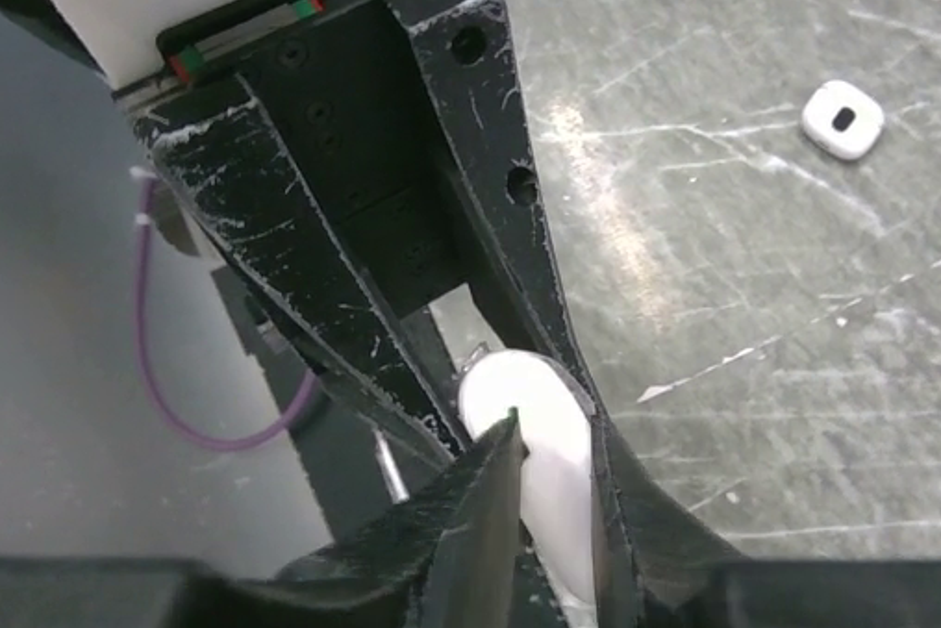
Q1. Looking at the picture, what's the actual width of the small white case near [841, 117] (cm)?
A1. 5.3 centimeters

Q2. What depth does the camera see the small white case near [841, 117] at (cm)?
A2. 49.7 centimeters

